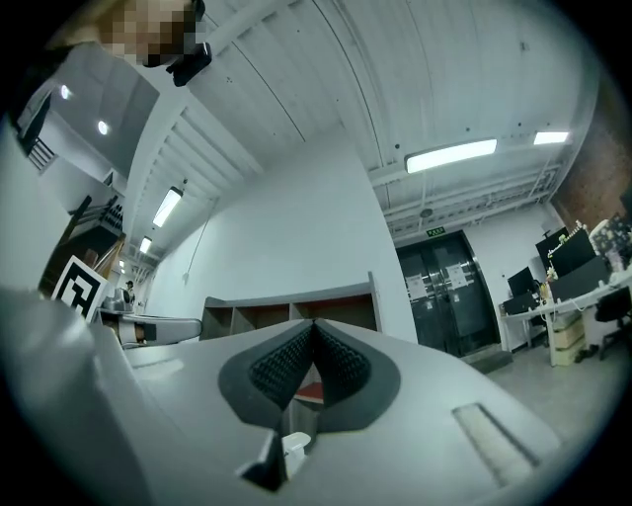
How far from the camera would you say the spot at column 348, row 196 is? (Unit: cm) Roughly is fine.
Roughly 73 centimeters from the viewpoint.
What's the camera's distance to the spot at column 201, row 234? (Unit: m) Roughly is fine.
Roughly 1.60 meters.
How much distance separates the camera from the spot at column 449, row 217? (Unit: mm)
About 2333 millimeters.
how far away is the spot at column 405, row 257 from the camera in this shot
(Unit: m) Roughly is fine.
The spot at column 405, row 257 sits about 2.79 meters away.
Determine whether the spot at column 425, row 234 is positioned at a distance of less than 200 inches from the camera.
yes
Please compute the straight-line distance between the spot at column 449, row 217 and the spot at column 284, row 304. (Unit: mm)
Around 3382 millimeters, point to point.
